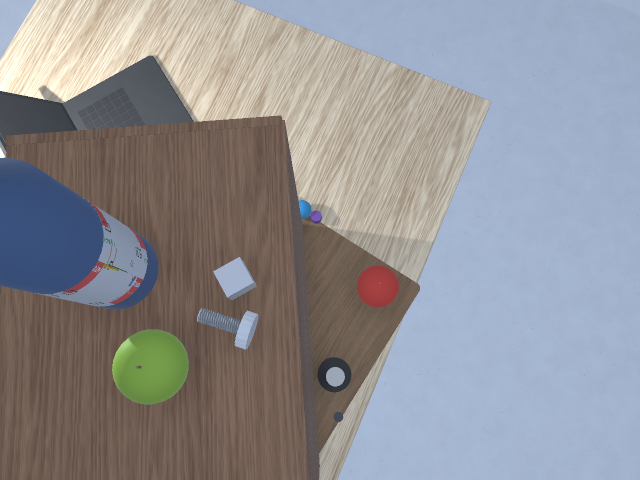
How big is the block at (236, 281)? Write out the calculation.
Real size ≈ 3.4 cm
Opposite edges: (227, 264), (243, 293)
Apparent size = √((243 − 227)² + (293 − 264)²) = 33 px
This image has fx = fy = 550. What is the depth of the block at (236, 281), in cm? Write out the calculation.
Distance from the camera = focal length × real size ÷ apparent size = 550 × 3.4 ÷ 33 = 56.7 cm
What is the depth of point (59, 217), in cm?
38.2
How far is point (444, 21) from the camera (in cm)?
203.7
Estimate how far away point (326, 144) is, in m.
1.211
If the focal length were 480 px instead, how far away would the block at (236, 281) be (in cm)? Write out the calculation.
Distance from the camera = focal length × real size ÷ apparent size = 480 × 3.4 ÷ 33 = 49.5 cm
